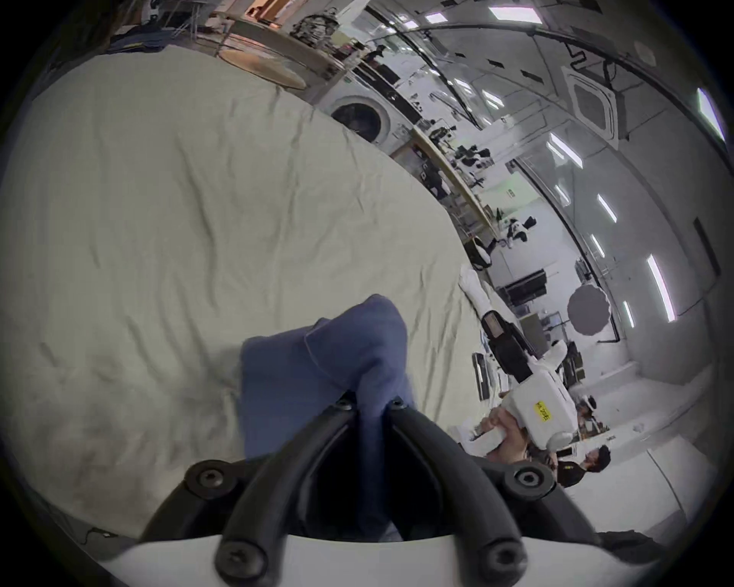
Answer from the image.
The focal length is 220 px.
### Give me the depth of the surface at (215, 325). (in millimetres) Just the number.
195

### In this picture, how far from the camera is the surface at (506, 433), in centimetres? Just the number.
24

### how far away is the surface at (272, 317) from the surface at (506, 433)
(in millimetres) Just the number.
374

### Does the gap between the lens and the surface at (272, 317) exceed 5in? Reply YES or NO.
YES

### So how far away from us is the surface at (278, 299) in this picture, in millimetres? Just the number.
269

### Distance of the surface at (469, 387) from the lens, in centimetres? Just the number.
55

